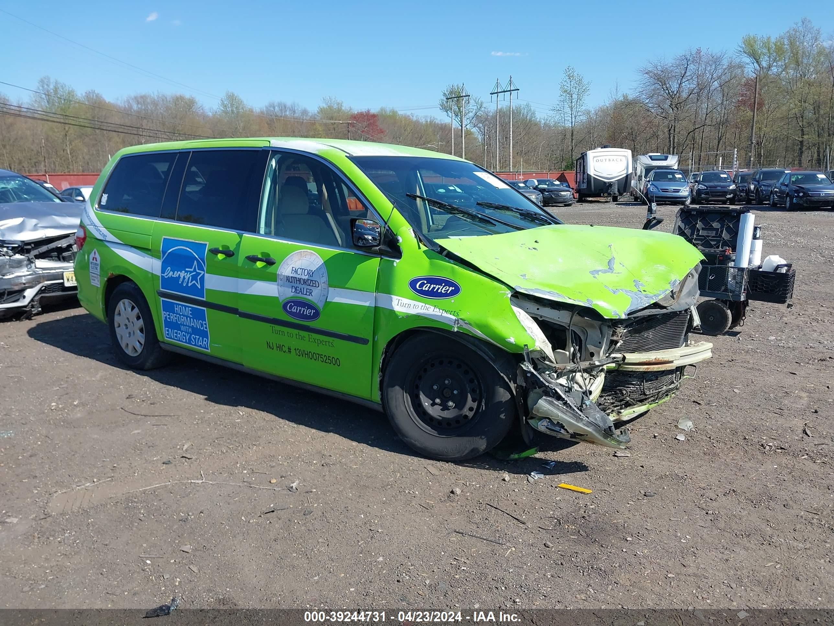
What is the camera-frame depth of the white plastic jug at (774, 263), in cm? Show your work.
Edges: (760, 270), (782, 257)
Physical size parallel to the image plane ≈ 27.5 cm
Size in pixels = sqrt((782 - 760)^2 + (270 - 257)^2) = 26 px
Focal length ≈ 650 px
Distance from the camera = focal length * physical size / size in pixels = 650 * 27.5 / 26 = 687.5 cm
